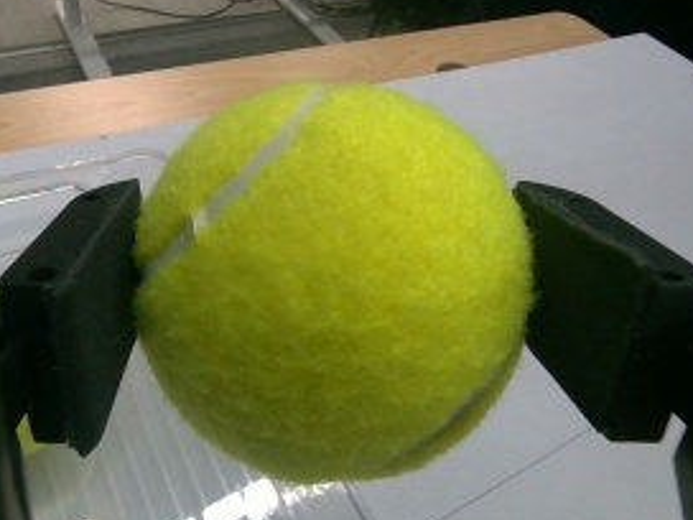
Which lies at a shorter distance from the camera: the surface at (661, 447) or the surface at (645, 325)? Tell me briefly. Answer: the surface at (645, 325)
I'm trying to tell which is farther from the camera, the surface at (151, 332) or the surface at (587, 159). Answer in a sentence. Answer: It would be the surface at (587, 159).
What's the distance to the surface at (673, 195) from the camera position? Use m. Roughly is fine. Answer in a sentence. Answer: The surface at (673, 195) sits about 0.45 m away.
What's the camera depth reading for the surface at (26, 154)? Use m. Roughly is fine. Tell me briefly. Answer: Close to 0.33 m.
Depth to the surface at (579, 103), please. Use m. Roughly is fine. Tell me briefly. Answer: Estimated at 0.52 m.
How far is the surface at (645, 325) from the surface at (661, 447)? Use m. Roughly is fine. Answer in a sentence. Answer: That's roughly 0.25 m.
